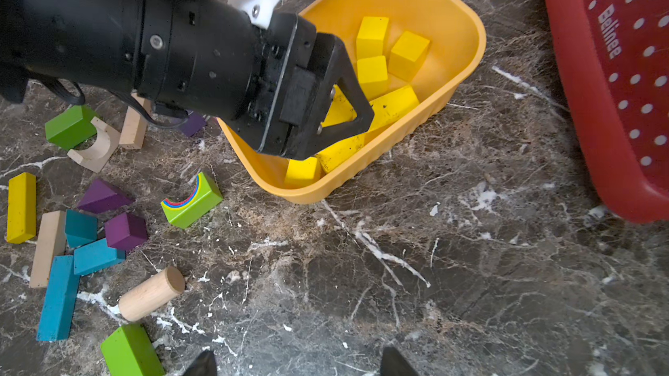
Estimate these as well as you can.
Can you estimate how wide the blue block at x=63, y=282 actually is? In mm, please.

~34 mm.

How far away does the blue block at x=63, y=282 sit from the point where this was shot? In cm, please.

~32 cm.

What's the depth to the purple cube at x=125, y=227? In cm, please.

~31 cm.

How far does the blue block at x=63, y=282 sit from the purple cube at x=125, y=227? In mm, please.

~105 mm.

